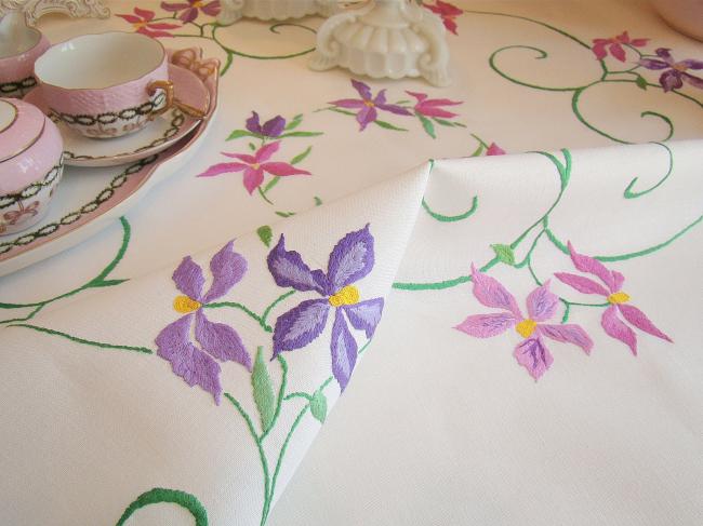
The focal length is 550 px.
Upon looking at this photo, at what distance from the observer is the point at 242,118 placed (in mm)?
480

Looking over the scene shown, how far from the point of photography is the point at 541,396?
31 centimetres

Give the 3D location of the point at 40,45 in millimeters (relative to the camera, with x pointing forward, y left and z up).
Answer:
(456, 260, 182)

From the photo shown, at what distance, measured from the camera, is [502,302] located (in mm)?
351

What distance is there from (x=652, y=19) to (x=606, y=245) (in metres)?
0.44

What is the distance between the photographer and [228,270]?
302 millimetres

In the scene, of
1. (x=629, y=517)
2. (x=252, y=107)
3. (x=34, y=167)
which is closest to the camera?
(x=629, y=517)

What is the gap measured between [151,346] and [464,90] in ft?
1.27

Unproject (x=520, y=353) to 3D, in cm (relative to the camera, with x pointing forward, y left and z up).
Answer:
(33, -10, -5)

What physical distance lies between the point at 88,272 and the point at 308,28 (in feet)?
1.38

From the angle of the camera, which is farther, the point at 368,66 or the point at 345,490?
the point at 368,66

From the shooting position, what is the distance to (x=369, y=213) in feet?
1.05

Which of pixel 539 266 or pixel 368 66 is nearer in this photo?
pixel 539 266

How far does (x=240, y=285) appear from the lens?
296mm

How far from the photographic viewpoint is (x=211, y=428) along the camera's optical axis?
25 cm

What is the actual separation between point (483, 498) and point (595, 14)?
0.63 metres

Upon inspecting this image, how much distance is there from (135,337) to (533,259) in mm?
255

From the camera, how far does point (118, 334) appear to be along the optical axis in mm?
273

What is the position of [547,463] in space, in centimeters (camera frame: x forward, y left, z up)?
(28, -10, -10)

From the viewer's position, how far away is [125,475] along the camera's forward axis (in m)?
0.24

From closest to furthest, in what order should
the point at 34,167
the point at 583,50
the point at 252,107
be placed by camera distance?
1. the point at 34,167
2. the point at 252,107
3. the point at 583,50

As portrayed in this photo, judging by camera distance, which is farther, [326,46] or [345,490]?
[326,46]

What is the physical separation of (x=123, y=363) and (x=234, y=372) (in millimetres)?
54
